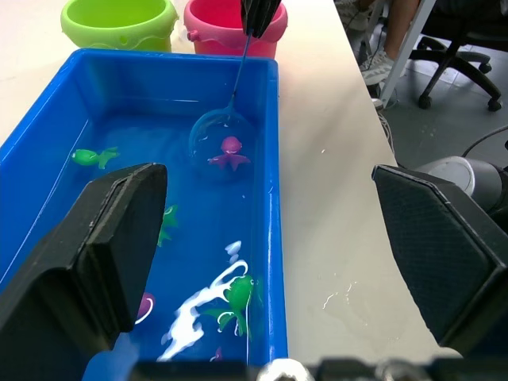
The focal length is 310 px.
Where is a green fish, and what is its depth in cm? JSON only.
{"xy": [83, 156], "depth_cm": 27.1}
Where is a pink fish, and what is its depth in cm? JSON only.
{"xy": [232, 146], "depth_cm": 28.4}
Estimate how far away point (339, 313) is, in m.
0.222
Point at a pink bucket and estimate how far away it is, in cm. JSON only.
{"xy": [217, 39], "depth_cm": 30.3}
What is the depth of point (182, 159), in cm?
28.6
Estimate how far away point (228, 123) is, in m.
0.308
